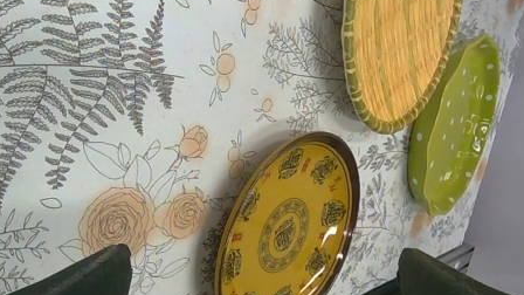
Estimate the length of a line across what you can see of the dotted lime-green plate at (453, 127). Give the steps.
True span ≈ 18.2 cm
Opposite edges: (425, 206), (481, 36)
Span in pixels = √((481 - 425)² + (206 - 36)²) = 179 px
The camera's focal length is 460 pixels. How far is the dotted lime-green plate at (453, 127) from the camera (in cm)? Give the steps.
Depth = focal length × true span / span in pixels = 460 × 18.2 / 179 = 46.8 cm
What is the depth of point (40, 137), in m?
0.176
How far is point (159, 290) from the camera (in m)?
0.250
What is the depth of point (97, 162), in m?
0.198
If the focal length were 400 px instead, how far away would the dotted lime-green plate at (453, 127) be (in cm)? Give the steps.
Depth = focal length × true span / span in pixels = 400 × 18.2 / 179 = 40.7 cm
